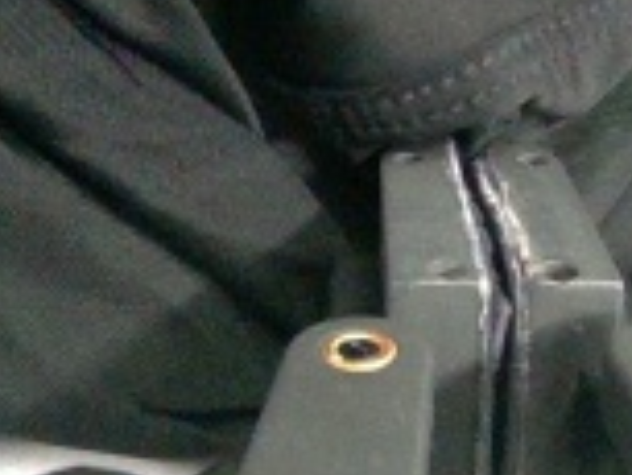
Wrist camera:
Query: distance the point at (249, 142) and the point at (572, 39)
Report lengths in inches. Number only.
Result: 1.5
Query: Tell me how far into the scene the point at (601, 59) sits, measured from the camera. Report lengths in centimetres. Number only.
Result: 10.5
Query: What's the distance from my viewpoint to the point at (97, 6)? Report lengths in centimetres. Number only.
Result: 8.4
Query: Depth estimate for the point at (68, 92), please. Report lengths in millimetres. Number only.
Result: 82
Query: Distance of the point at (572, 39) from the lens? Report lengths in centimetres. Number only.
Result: 10.0
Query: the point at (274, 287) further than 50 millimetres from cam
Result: yes
